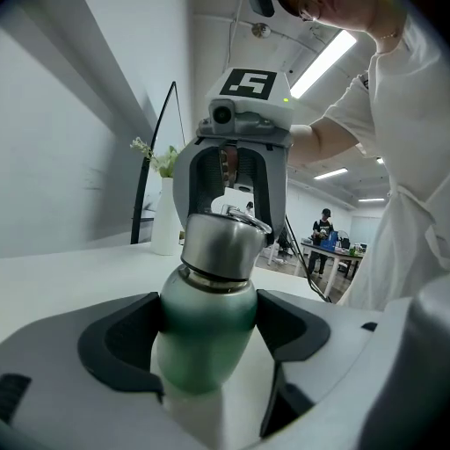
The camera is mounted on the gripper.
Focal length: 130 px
(1) I'm about to grab the silver lid @ (222, 243). How wide is it? I need it in cm.
Solution: 5.1
(2) What's the camera's distance to the green bottle @ (205, 338)? I need it in cm.
Solution: 7.5
